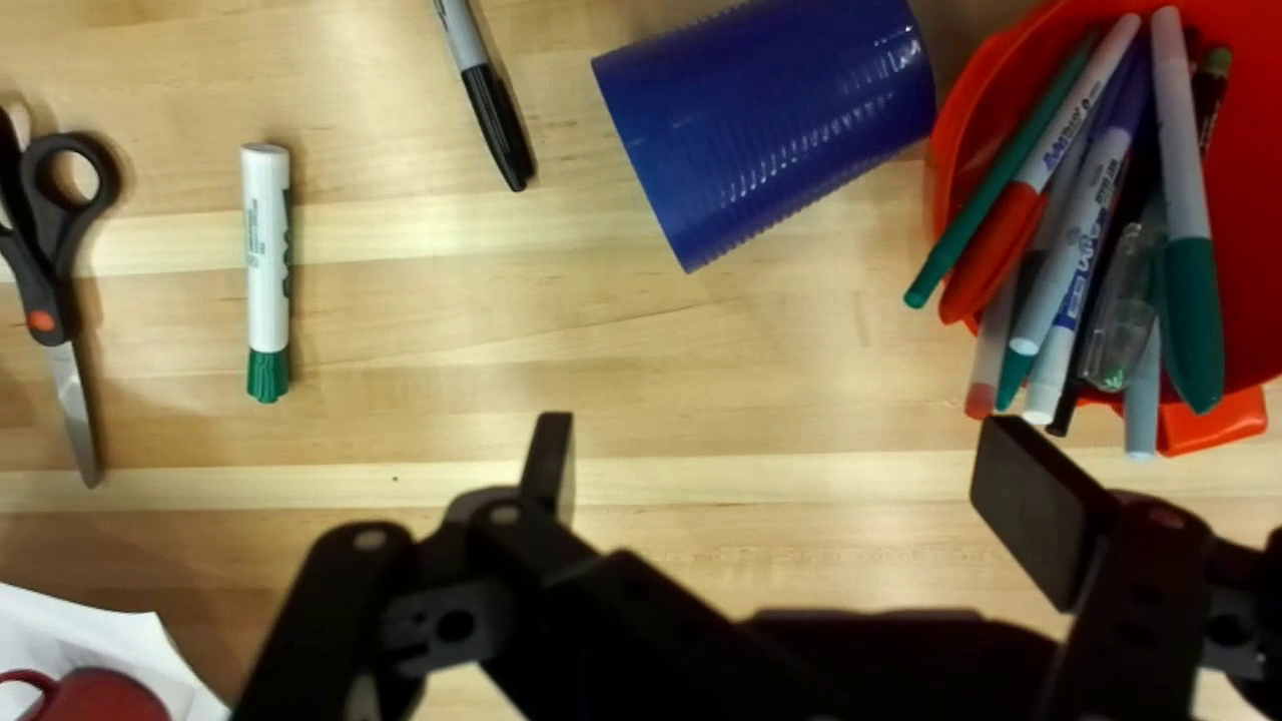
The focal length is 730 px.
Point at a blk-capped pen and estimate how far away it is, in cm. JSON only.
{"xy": [486, 99], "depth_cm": 28.8}
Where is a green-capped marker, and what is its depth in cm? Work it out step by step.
Position in the image: (265, 265)
Endpoints: (264, 143), (272, 402)
Size in pixels = √((272 − 264)² + (402 − 143)²) = 259 px
Actual size ≈ 11.8 cm
Depth = focal length × actual size / size in pixels = 730 × 11.8 / 259 = 33.3 cm
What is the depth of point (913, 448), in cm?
33.7
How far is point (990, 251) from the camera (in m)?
0.220
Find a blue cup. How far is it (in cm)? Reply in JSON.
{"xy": [769, 121], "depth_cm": 22.7}
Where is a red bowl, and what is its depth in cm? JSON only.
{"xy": [1242, 249], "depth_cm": 25.6}
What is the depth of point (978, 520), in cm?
34.8
